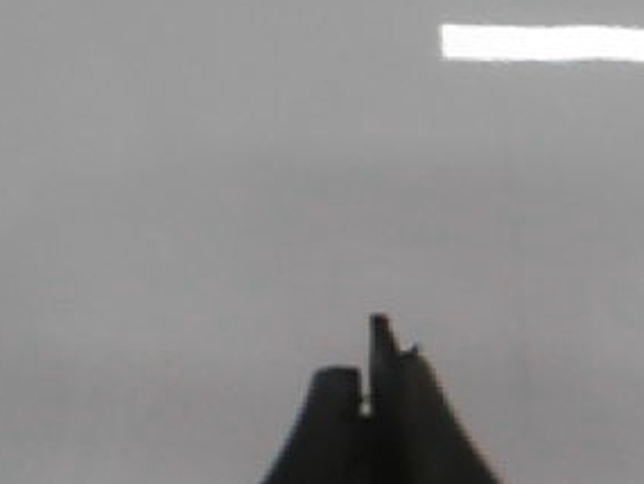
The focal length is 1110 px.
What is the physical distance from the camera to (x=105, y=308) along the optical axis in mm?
346

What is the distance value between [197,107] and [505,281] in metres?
0.11

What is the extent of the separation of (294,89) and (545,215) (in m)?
0.08

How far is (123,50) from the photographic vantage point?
13.40 inches

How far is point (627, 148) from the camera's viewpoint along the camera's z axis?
31.7cm

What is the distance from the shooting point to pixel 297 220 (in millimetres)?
334

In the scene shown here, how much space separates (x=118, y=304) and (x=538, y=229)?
129mm

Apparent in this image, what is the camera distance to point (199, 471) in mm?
344

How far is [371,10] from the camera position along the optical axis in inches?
12.83

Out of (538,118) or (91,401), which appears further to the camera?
(91,401)

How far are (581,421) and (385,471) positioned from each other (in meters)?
0.24

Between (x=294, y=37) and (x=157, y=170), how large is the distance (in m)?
0.06

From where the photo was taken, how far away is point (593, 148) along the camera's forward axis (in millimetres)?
318

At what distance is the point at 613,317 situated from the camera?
320 mm

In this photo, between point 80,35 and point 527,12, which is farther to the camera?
point 80,35

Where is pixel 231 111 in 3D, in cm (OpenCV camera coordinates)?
(-2.7, -3.9, 33.5)

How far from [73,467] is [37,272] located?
0.197 feet

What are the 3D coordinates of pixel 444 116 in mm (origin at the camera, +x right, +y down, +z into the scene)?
(36, -37, 325)

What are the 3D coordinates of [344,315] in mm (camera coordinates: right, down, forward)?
(7, 22, 333)

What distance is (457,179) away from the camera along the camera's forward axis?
32.5cm
